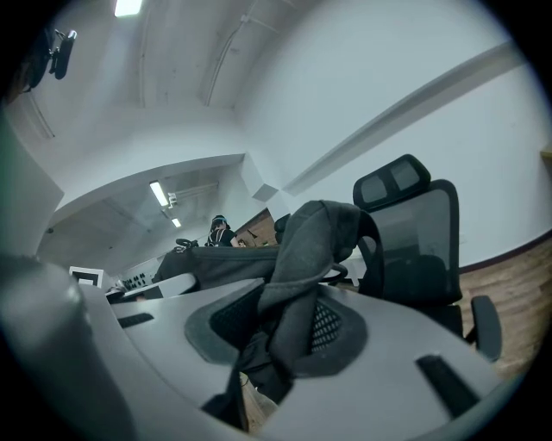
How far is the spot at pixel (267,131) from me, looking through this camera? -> 1.31 meters
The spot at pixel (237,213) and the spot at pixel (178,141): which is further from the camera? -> The spot at pixel (237,213)
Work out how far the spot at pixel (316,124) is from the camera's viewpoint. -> 0.92 meters
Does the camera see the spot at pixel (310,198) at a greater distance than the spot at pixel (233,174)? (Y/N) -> N
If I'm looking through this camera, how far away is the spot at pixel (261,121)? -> 1.33 meters
